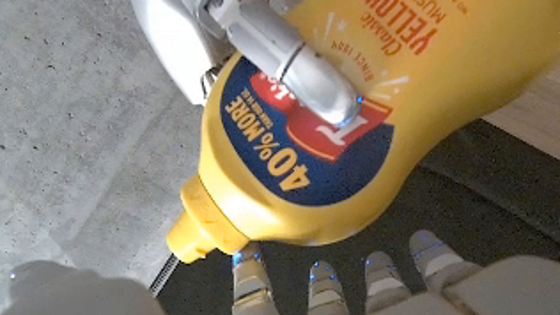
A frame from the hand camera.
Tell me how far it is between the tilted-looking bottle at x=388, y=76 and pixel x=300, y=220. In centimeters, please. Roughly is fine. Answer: About 7 cm
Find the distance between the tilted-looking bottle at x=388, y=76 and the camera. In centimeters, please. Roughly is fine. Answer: About 17 cm
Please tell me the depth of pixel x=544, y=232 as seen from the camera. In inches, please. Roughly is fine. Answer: About 20 in
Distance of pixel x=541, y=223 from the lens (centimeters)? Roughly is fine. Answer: About 52 cm
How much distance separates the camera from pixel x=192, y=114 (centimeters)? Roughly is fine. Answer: About 95 cm
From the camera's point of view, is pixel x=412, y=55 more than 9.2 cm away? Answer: Yes
